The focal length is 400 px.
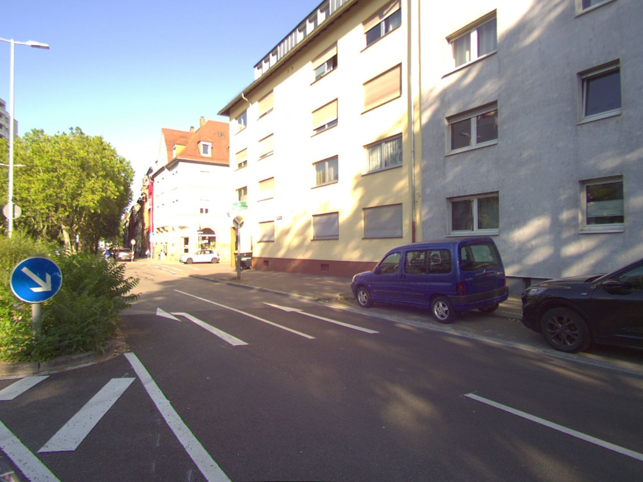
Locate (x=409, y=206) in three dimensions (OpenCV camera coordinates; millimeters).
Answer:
(3389, -1297, 15809)

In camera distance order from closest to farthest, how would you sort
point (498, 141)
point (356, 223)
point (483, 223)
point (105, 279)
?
1. point (105, 279)
2. point (498, 141)
3. point (483, 223)
4. point (356, 223)

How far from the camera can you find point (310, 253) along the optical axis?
2174cm

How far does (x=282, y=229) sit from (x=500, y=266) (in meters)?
16.4

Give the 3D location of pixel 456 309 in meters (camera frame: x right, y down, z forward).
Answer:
(2.82, 1.39, 8.65)

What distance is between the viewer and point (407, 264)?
973 cm

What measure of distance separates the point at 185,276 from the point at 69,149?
24216mm

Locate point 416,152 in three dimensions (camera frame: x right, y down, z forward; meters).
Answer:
(3.59, -3.25, 15.51)

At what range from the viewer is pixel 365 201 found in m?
17.9

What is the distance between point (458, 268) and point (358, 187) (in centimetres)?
1039

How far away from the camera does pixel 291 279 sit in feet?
65.4

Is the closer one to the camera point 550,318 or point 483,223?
point 550,318

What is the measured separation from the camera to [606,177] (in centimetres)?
1058

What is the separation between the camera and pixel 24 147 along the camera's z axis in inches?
1564

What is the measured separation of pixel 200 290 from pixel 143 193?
5754cm

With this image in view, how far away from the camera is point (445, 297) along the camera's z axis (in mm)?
8919

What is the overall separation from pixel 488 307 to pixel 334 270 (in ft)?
37.5

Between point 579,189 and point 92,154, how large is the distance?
1768 inches

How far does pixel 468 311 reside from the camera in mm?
8561

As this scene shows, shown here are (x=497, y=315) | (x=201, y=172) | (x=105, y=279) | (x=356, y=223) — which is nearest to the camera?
(x=105, y=279)

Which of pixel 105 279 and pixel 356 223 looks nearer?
pixel 105 279

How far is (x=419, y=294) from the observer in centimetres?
925

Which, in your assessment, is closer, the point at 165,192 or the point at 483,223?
the point at 483,223
